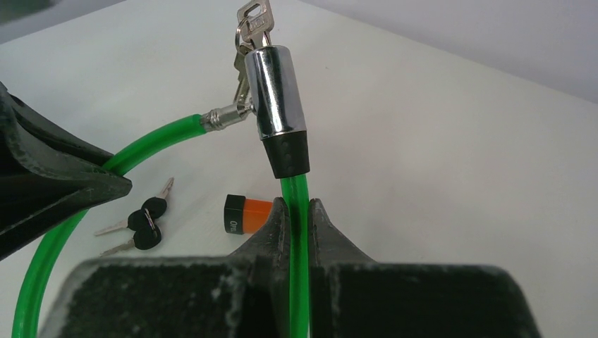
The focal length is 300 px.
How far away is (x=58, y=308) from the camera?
3.2 cm

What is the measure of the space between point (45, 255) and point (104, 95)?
319mm

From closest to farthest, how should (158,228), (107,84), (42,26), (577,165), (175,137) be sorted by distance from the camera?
1. (175,137)
2. (158,228)
3. (577,165)
4. (107,84)
5. (42,26)

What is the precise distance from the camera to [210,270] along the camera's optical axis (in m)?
0.04

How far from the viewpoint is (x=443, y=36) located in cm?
52.0

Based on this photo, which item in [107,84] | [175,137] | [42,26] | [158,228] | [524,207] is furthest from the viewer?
[42,26]

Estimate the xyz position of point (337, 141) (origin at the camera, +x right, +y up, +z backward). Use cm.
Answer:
(4.4, 3.5, -37.3)

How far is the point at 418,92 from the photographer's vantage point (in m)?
0.44

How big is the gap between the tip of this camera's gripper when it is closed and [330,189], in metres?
0.18

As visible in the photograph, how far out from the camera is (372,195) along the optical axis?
32.4cm

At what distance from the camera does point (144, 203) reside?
295 mm

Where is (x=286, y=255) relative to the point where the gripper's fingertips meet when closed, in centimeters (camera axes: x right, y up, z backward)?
(-0.4, -1.0, 5.3)

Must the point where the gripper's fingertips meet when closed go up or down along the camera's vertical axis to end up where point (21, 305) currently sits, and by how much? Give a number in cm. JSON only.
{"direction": "down", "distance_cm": 5.3}

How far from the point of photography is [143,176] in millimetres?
328

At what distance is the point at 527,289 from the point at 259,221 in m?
0.24

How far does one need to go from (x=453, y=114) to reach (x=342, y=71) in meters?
0.17

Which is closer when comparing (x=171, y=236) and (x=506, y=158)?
(x=171, y=236)

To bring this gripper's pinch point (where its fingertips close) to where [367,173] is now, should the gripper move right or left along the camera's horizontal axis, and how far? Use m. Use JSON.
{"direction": "right", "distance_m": 0.075}

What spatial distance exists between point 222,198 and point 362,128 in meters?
0.19

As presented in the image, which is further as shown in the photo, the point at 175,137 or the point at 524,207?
the point at 524,207

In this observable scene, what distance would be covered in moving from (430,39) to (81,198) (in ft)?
1.85

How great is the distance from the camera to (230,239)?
0.934 ft

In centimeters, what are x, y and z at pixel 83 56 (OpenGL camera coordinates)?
(-34.2, 17.7, -47.1)

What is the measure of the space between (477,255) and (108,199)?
12.07 inches

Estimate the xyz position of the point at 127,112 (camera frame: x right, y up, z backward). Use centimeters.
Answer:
(-22.6, 7.5, -39.2)

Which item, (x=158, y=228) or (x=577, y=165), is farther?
(x=577, y=165)

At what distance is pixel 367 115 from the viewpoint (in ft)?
1.33
